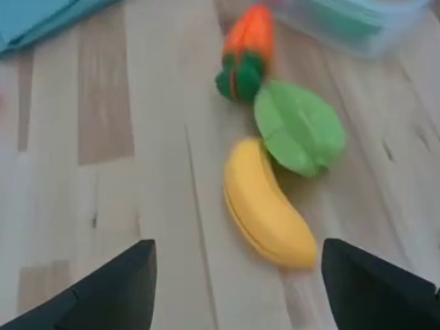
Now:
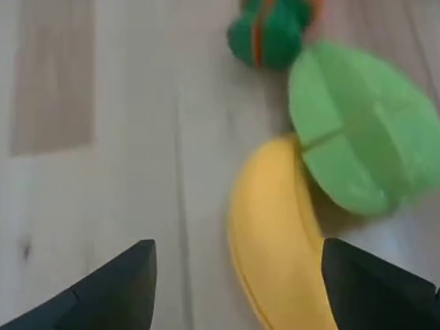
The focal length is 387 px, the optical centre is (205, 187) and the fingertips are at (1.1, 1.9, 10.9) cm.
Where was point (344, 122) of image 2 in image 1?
[284, 122]
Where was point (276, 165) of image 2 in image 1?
[250, 153]
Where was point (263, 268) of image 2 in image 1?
[248, 207]
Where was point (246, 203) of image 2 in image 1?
[233, 176]
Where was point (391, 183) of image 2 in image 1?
[312, 152]
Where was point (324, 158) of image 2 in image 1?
[275, 142]
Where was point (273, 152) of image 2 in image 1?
[247, 146]
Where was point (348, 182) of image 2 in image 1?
[291, 153]
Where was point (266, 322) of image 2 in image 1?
[254, 241]
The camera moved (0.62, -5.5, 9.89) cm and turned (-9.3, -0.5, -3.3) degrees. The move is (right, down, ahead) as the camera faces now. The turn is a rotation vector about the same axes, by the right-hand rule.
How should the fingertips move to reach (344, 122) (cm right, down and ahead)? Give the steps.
Match in image 1: (284, 122)
Lens distortion: small
Corrected for the turn = (284, 122) rotated by (9.3, 0.5, 3.3) degrees = (296, 60)
Disparity in y = 60 − 122 = -62 px
Pixels from centre = 60 − 187 = -127 px
Depth = (focal length × move down − pixels from centre × move ahead) ÷ disparity = (387 × (-5.5) − (-127) × 9.89) ÷ (-62) = (-2128.5 − (-1256.03)) ÷ (-62) = -872.47 ÷ (-62) = 14.1 cm
Right of the camera = (x − centre x) × depth ÷ focal length = (344 − 205) × 14.1 ÷ 387 = 5.1 cm
Down from the camera = (y − centre y) × depth ÷ focal length = (122 − 187) × 14.1 ÷ 387 = -2.4 cm
From the fingertips = (right, down, depth) − fingertips = (5.1, -2.4, 14.1) − (1.1, 1.9, 10.9) = (4.0, -4.3, 3.2) cm
Between the fingers? no
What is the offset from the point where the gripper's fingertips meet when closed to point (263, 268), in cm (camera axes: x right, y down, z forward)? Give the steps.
Match in image 1: (248, 207)
Lens distortion: small
Corrected for the turn = (248, 207) rotated by (9.3, 0.5, 3.3) degrees = (252, 147)
Disparity in y = 147 − 268 = -121 px
Pixels from centre = 147 − 187 = -40 px
Depth = (focal length × move down − pixels from centre × move ahead) ÷ disparity = (387 × (-5.5) − (-40) × 9.89) ÷ (-121) = (-2128.5 − (-395.6)) ÷ (-121) = -1732.9 ÷ (-121) = 14.3 cm
Right of the camera = (x − centre x) × depth ÷ focal length = (263 − 205) × 14.3 ÷ 387 = 2.1 cm
Down from the camera = (y − centre y) × depth ÷ focal length = (268 − 187) × 14.3 ÷ 387 = 3.0 cm
From the fingertips = (right, down, depth) − fingertips = (2.1, 3.0, 14.3) − (1.1, 1.9, 10.9) = (1.0, 1.1, 3.4) cm
Between the fingers? no
